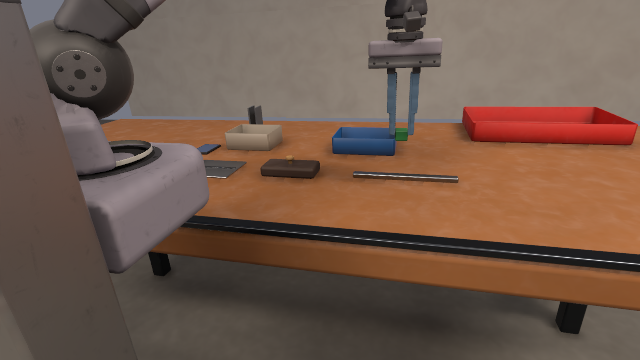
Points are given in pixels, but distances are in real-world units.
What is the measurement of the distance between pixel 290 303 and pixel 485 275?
128.1 centimetres

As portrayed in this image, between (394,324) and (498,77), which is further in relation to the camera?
(498,77)

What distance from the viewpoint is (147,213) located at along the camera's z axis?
1.184 feet

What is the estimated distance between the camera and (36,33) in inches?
13.45

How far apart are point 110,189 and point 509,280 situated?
0.545 metres

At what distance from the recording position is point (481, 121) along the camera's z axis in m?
1.284

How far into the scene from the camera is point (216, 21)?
5319mm

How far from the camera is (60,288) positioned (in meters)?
0.284

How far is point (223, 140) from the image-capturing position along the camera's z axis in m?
1.224

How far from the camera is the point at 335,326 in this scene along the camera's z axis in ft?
5.010

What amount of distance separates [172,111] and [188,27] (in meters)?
1.442

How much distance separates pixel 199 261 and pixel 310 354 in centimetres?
93.8

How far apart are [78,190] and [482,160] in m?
0.889

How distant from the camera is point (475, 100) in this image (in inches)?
190.64

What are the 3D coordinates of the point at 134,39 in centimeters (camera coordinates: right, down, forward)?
(-305.0, -231.0, 576.7)

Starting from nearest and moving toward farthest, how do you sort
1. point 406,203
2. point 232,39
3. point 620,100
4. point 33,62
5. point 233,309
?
point 33,62
point 406,203
point 233,309
point 620,100
point 232,39

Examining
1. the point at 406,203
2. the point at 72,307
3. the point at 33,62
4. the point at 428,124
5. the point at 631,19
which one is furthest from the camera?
the point at 631,19

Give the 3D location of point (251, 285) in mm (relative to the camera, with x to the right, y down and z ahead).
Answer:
(-353, 544, 1808)

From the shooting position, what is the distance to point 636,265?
476 mm

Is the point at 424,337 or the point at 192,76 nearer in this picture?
the point at 424,337

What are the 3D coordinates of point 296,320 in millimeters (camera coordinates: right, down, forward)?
(-105, 629, 1570)

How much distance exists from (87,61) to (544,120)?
4.437ft

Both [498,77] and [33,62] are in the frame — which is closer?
[33,62]
